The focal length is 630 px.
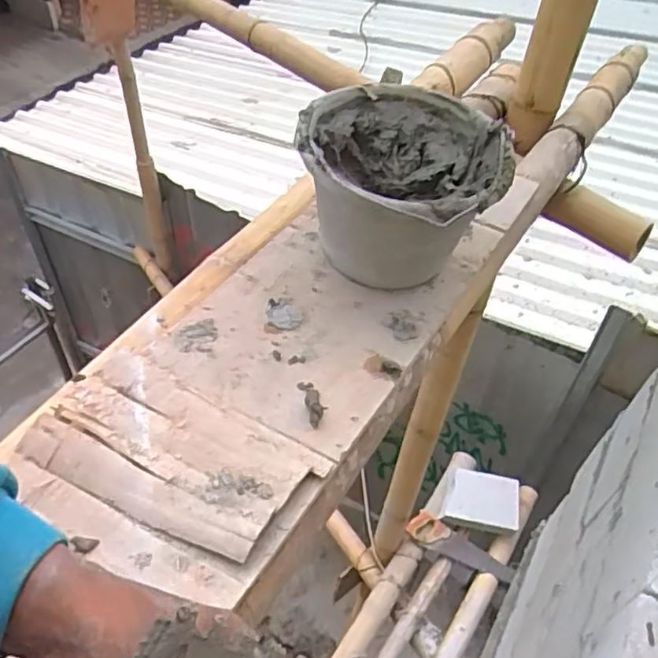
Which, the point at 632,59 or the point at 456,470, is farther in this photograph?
the point at 456,470

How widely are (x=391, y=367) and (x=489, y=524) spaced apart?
1.775 metres

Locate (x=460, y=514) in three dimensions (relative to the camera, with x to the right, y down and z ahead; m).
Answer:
(0.470, 0.661, 2.245)

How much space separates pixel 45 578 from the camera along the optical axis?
26.9 centimetres

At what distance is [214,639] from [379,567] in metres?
2.083

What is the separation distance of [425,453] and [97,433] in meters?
1.390

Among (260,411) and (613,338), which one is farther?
(613,338)

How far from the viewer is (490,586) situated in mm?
2195

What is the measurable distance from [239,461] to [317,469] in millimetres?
72

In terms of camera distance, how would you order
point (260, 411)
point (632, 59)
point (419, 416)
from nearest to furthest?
1. point (260, 411)
2. point (632, 59)
3. point (419, 416)

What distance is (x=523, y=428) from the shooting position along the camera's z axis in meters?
2.646

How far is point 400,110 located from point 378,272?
20.2cm

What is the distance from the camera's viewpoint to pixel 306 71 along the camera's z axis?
142.9 cm

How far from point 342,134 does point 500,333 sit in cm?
178.9

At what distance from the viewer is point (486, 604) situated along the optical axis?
7.031 feet

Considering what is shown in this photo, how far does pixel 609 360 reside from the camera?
2.089 m

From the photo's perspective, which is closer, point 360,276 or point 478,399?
point 360,276

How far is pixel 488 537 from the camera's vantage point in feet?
7.430

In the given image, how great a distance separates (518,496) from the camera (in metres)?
2.201

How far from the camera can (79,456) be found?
22.34 inches

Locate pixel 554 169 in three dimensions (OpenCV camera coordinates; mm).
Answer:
(349, -246, 974)

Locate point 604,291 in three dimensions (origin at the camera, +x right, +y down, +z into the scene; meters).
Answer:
(1.072, -0.145, 2.446)

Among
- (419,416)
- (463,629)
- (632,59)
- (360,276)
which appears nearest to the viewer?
(360,276)
